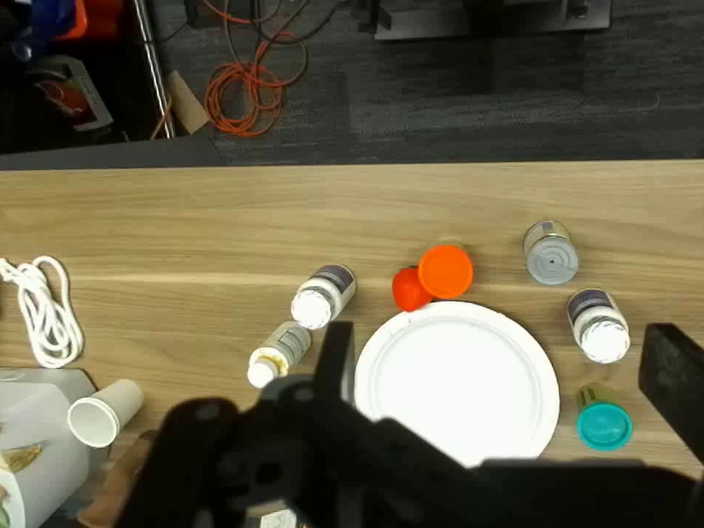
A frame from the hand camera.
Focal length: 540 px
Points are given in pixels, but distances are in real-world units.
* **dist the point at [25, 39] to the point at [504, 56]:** 121 cm
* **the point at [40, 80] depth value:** 153 cm
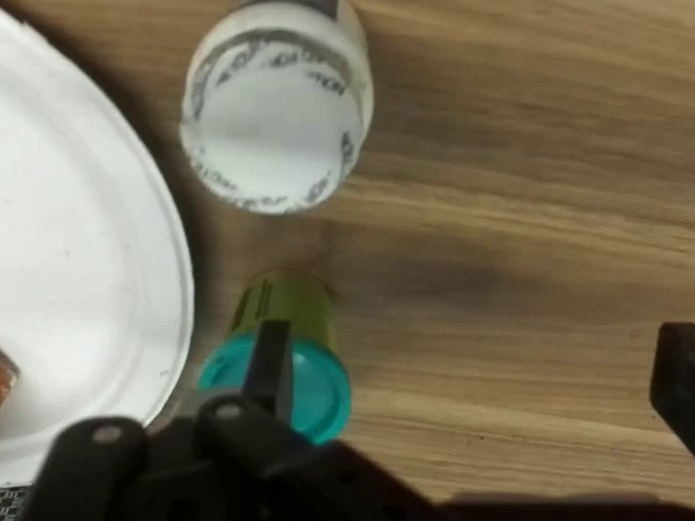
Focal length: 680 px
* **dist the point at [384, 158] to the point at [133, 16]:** 10 cm
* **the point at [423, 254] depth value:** 26 cm
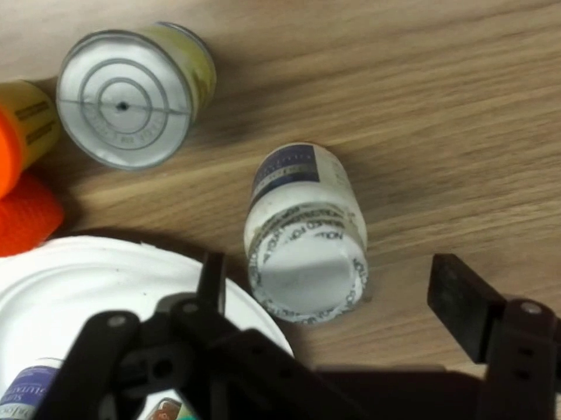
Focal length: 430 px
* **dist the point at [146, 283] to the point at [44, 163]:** 8 cm
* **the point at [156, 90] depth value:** 14 cm
